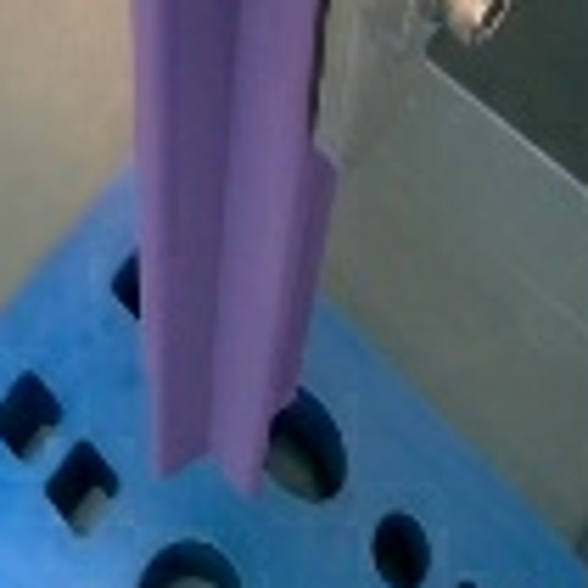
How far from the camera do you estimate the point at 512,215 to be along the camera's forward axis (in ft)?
1.508

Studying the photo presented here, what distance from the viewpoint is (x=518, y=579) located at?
34.9 centimetres

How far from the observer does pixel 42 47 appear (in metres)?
0.468

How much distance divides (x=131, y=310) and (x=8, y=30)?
0.522ft

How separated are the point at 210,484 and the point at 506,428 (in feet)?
0.492

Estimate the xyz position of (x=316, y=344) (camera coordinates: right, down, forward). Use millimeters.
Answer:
(8, 15, 372)

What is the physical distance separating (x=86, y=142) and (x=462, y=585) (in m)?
0.245

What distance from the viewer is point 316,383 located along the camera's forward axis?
0.366m

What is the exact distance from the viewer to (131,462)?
1.142ft

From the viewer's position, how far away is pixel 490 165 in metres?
0.468

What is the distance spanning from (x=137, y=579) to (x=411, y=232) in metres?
0.196

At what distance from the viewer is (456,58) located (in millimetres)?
477

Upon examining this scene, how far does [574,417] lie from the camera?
0.427 meters

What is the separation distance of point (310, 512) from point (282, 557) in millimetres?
17

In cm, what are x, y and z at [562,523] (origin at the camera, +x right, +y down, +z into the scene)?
(11.8, 7.5, 40.9)

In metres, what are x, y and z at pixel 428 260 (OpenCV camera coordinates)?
(0.066, -0.014, 0.446)

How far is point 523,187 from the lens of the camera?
18.34 inches
